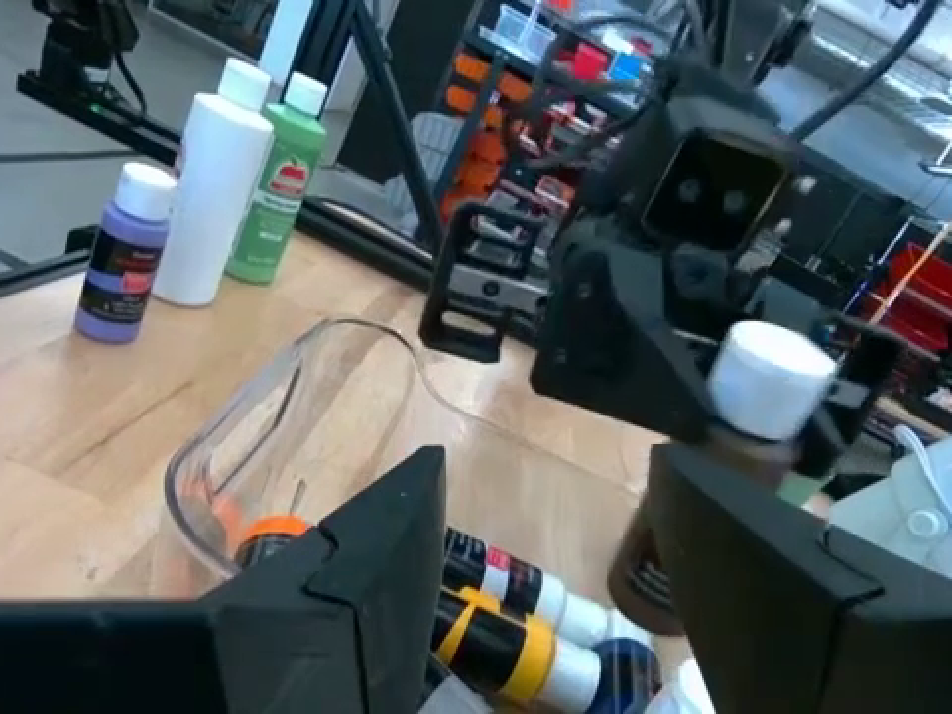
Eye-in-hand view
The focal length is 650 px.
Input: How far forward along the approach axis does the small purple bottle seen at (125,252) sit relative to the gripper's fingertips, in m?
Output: About 0.247 metres, forward only.
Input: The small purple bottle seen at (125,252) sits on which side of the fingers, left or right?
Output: Should be left.
